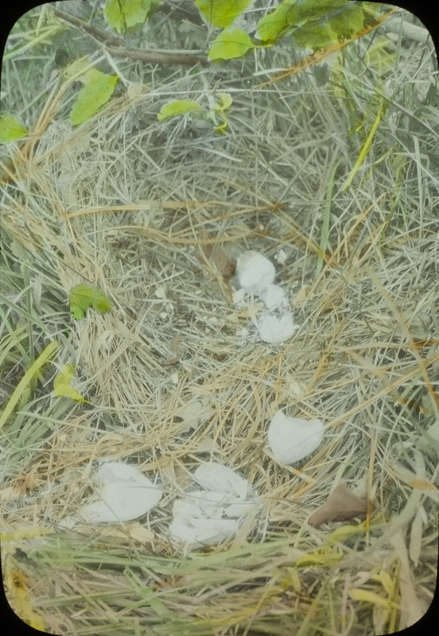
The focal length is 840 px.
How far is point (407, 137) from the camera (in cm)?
63.0
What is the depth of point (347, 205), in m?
0.645
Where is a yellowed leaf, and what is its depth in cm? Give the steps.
Location: (65, 385)
Edge pixels: (63, 365), (75, 401)
Span in the image = √((75 − 63)² + (401 − 365)²) = 38 px
True span ≈ 2.9 cm
Depth = focal length × true span / span in the image = 840 × 2.9 / 38 = 64.1 cm
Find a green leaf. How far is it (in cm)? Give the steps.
Location: (92, 95)
Edge pixels: (73, 125), (107, 75)
Span in the image = √((107 − 73)² + (125 − 75)²) = 60 px
True span ≈ 4.6 cm
Depth = focal length × true span / span in the image = 840 × 4.6 / 60 = 64.4 cm
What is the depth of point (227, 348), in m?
0.650
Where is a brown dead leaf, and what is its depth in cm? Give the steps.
Location: (339, 506)
Edge pixels: (308, 519), (365, 498)
Span in the image = √((365 − 308)² + (519 − 498)²) = 61 px
True span ≈ 4.4 cm
Depth = focal length × true span / span in the image = 840 × 4.4 / 61 = 60.6 cm
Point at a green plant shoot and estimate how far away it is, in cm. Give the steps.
Location: (87, 300)
Edge pixels: (69, 300), (108, 300)
Span in the image = 108 − 69 = 39 px
True span ≈ 3.0 cm
Depth = focal length × true span / span in the image = 840 × 3.0 / 39 = 64.6 cm
